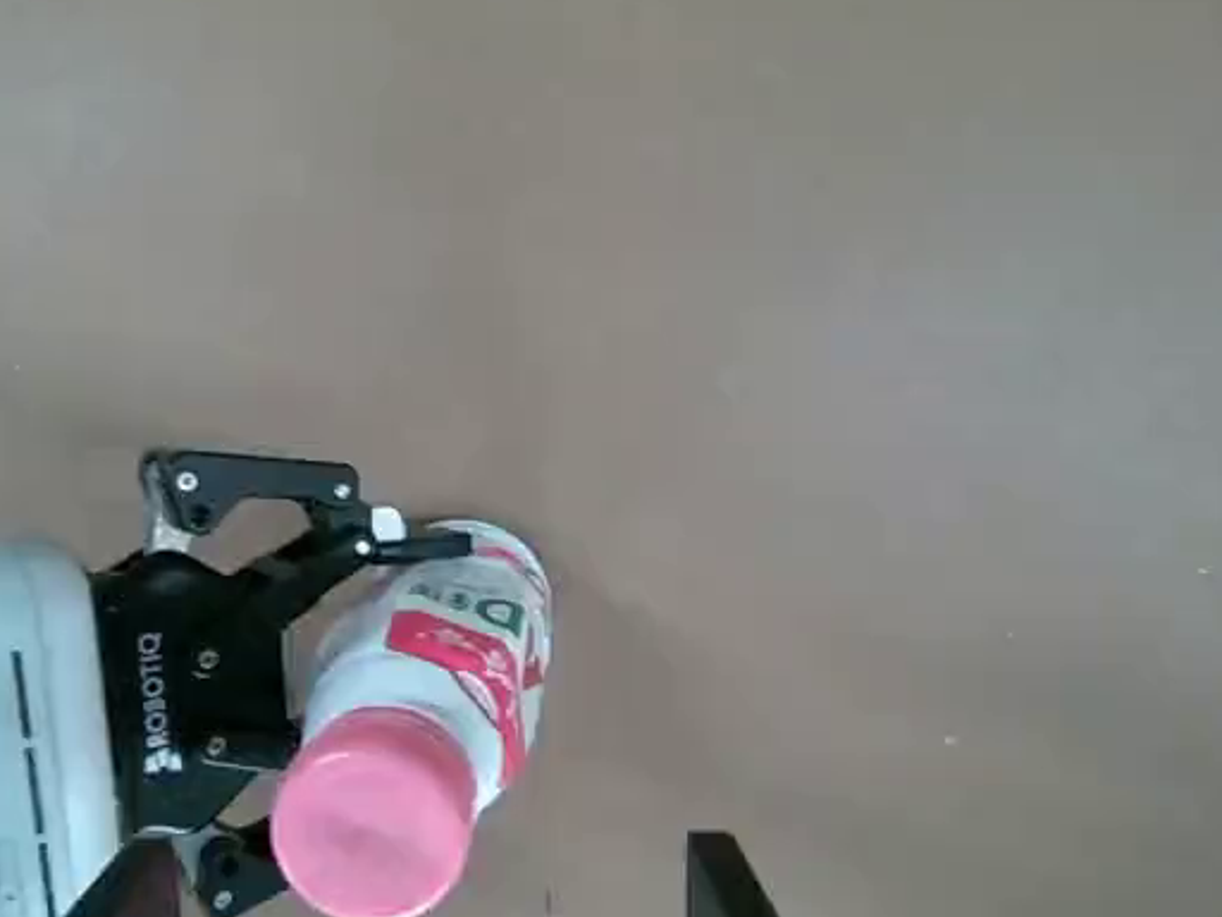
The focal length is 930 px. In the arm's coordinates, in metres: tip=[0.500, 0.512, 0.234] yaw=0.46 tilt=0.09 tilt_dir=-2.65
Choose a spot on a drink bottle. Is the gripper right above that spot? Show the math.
Drink bottle: at (440, 688)
Going straight down, the gripper lands at: (457, 788)
Offset right in the image ≈ -0.008 m
Offset up in the image ≈ 0.011 m
Image right, in the arm's axes = (cos(yaw), sin(yaw)) = (cos(0.46), sin(0.46)) = (0.896, 0.444)
Image up, in the arm's axes = (-sin(yaw), cos(yaw)) = (-0.444, 0.896)
Move = offset right · image right + offset up · image up = -0.008 · (0.896, 0.444) + 0.011 · (-0.444, 0.896) = (-0.012, 0.006) m
Target = tip + move = (0.500, 0.512) + (-0.012, 0.006) = (0.488, 0.518) m
Length of the move = √((-0.012)² + 0.006²) = 0.013 m
Lined up (within 0.02 m)? 0.013 < 0.02, so yes
